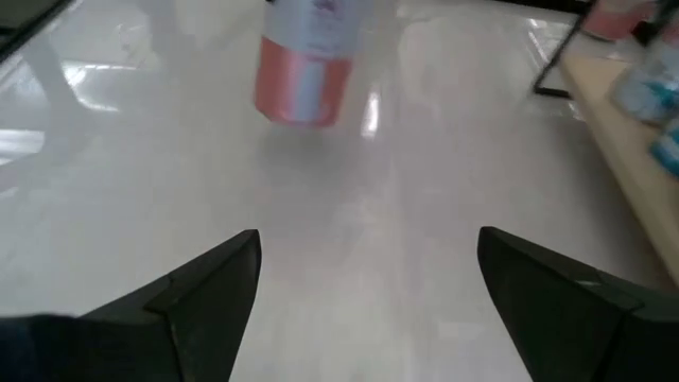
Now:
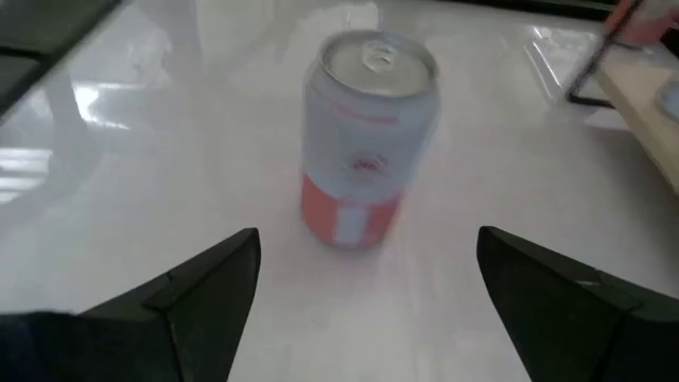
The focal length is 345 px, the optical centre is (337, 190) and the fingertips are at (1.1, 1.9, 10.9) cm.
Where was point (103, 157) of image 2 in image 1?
[90, 140]
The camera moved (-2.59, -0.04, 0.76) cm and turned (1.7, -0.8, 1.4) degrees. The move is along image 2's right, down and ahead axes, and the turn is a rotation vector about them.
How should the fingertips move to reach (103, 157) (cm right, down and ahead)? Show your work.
Same point in image 1: (90, 140)
Lens distortion: small
With the camera's turn undone = (90, 140) rotated by (-1.7, 0.8, -1.4) degrees = (97, 157)
Shift in x = 97 − 103 = -6 px, too small to triangulate
Depth ≈ 25.8 cm
Right of the camera ≈ -17.7 cm
Down from the camera ≈ -2.5 cm
From the fingertips = (right, down, depth) − fingertips = (-17.7, -2.5, 25.8) − (1.1, 1.9, 10.9) = (-18.8, -4.4, 14.9) cm
Between the fingers? no
